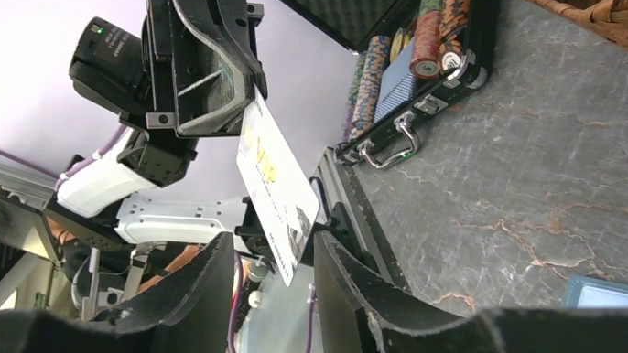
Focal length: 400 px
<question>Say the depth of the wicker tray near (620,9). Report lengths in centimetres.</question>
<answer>18 cm</answer>
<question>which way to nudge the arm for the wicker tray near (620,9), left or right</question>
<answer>right</answer>
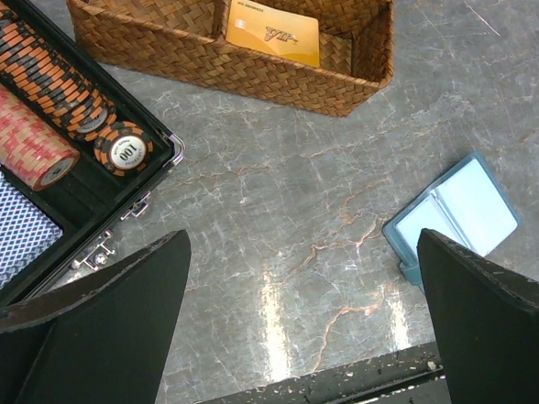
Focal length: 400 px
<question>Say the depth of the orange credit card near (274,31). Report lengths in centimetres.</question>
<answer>37 cm</answer>
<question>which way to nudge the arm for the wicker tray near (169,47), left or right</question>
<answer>left</answer>
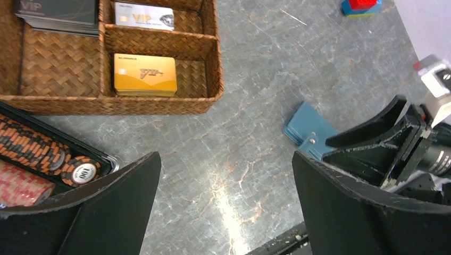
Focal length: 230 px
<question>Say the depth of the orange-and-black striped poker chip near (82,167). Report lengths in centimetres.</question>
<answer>28 cm</answer>
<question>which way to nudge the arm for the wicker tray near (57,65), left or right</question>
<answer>left</answer>
